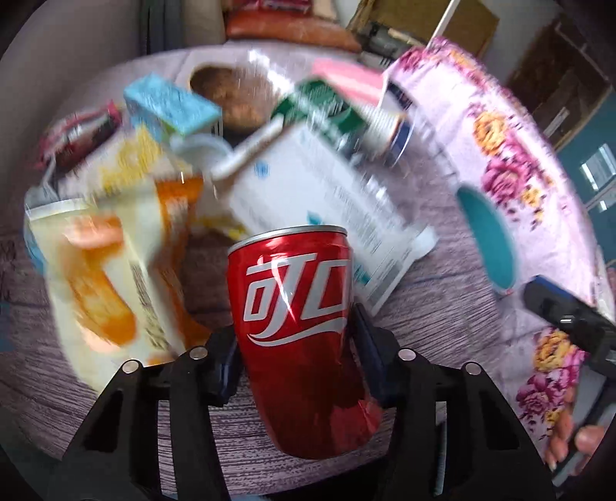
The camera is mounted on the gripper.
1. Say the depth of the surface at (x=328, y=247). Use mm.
87 mm.
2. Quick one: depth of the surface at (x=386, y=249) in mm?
154 mm.
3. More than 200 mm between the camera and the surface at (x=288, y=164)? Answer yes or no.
No.
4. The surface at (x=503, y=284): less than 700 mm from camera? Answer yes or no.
Yes.
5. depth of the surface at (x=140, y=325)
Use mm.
85 mm.
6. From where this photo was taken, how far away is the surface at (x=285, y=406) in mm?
80 mm.
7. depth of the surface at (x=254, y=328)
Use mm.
82 mm.
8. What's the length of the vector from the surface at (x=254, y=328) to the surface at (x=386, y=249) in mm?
107 mm.
